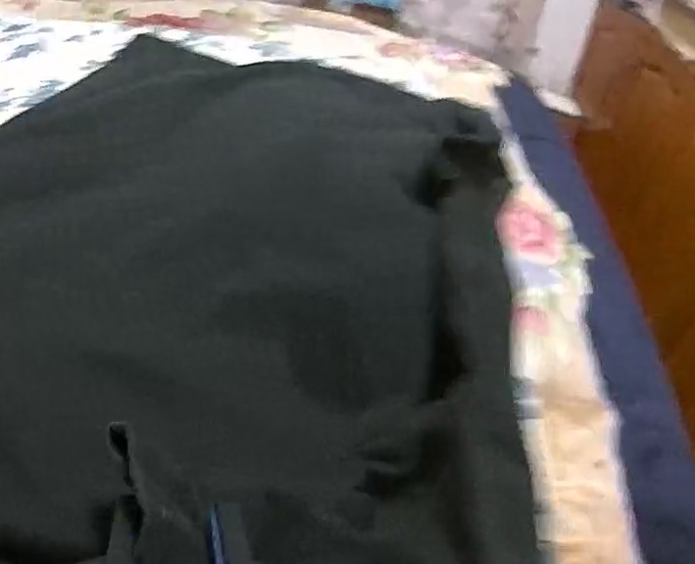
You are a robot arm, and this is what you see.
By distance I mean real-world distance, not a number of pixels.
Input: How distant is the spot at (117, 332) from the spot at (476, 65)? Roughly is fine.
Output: 147 centimeters
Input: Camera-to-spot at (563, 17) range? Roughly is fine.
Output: 204 centimeters
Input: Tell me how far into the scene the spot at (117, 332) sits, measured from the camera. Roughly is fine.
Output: 16 centimeters
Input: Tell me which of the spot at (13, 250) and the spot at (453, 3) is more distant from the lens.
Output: the spot at (453, 3)
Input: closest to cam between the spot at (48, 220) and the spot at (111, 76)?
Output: the spot at (48, 220)
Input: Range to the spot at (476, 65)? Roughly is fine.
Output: 146 centimeters
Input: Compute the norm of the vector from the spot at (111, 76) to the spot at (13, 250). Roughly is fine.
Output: 17 centimeters
